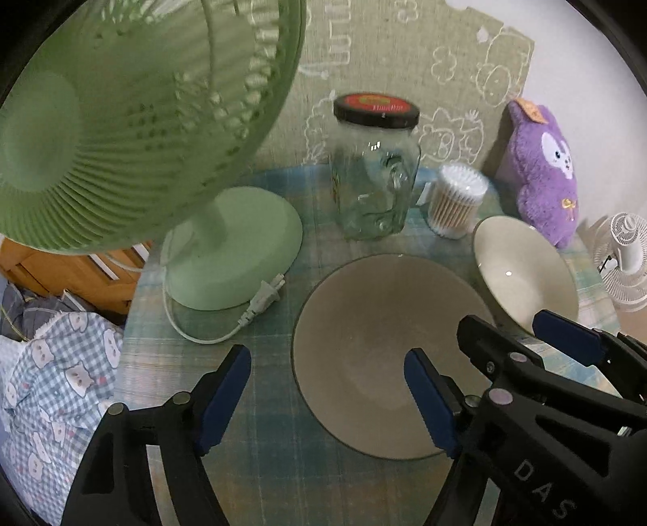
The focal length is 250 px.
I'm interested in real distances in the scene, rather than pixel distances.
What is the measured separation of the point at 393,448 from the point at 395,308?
0.312 ft

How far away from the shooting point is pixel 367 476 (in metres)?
0.142

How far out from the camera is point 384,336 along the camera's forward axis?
0.573 ft

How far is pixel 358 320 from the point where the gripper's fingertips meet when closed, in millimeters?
43

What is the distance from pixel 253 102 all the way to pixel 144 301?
0.809 ft

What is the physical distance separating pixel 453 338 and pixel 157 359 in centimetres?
25.6

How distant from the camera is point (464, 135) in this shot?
0.278m

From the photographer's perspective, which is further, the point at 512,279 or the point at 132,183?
the point at 512,279

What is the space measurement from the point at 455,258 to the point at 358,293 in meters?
0.154

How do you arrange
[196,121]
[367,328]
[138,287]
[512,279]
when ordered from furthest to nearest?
[138,287] > [512,279] > [367,328] > [196,121]

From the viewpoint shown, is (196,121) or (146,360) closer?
(196,121)

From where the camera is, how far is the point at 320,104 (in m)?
0.249

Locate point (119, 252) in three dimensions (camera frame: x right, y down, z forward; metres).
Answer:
(-0.418, -0.059, 0.370)

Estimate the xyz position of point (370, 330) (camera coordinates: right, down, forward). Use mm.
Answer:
(32, 35, 173)

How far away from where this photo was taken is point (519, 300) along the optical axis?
0.193 metres

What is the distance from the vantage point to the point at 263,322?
0.215 m

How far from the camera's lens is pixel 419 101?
0.794ft

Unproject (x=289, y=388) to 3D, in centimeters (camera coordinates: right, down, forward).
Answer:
(-2.9, 8.4, 18.3)

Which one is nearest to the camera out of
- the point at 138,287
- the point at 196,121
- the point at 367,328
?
the point at 196,121

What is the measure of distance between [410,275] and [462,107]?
0.281 m

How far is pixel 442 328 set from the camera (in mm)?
159

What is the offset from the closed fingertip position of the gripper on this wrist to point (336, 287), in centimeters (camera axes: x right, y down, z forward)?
(0.6, -3.2, 2.5)

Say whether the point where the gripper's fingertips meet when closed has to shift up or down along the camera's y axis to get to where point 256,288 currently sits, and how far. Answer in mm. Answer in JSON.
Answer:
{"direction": "up", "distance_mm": 29}

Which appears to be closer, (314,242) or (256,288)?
(256,288)

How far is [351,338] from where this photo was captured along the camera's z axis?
0.549 feet

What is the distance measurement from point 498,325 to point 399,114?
0.573ft

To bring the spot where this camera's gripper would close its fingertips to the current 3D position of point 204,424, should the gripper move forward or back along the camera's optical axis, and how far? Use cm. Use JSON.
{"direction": "back", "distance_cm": 6.8}
